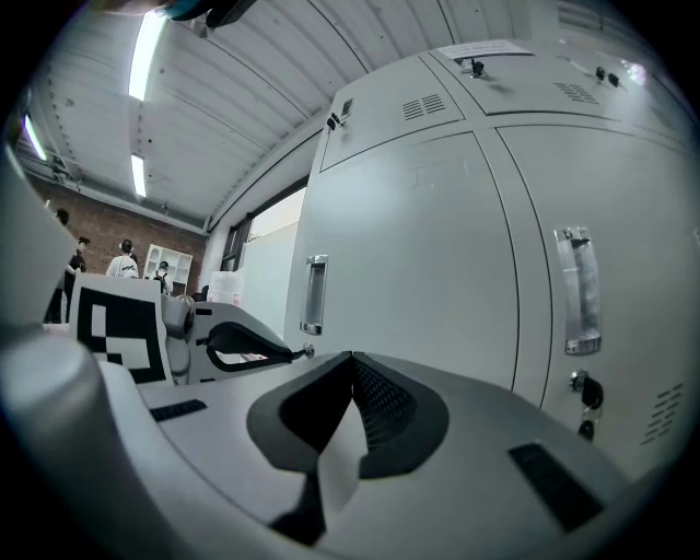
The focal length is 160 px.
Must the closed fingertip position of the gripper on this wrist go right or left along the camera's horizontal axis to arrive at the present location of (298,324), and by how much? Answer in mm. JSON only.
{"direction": "left", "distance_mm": 74}

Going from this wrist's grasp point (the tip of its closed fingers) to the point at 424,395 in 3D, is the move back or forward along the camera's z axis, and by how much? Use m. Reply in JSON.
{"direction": "back", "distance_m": 0.048}

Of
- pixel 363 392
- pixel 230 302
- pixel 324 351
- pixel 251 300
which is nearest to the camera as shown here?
pixel 363 392

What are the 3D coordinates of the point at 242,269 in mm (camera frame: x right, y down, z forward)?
(-927, -46, 1229)

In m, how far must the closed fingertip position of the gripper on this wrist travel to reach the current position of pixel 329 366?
0.020

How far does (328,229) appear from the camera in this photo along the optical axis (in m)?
0.237

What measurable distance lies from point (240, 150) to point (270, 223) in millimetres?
1100

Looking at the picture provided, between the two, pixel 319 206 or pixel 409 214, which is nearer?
pixel 409 214

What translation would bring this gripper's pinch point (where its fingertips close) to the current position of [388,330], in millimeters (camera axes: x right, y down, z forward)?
(43, 3, 53)

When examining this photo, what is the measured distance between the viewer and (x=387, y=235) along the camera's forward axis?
0.182 metres

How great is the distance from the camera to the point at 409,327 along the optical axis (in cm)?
15.0

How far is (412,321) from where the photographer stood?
0.490ft

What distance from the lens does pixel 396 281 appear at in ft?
0.545

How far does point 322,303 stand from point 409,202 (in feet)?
0.537

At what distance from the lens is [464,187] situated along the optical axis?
0.468 feet

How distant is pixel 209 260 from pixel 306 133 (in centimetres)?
316.7

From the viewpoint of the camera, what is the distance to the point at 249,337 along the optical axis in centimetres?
15.8

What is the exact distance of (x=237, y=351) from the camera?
0.535ft

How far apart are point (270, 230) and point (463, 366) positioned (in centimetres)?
248.4

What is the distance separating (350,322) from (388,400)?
0.385 ft

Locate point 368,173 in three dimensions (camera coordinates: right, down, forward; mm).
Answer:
(21, -148, 218)

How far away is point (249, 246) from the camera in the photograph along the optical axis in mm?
2372

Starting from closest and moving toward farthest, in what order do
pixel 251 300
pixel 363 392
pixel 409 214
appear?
1. pixel 363 392
2. pixel 409 214
3. pixel 251 300

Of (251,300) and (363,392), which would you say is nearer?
(363,392)

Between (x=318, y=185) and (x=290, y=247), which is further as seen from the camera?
(x=290, y=247)

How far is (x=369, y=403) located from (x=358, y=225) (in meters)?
0.187

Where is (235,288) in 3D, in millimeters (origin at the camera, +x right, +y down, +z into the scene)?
(-903, 100, 1112)
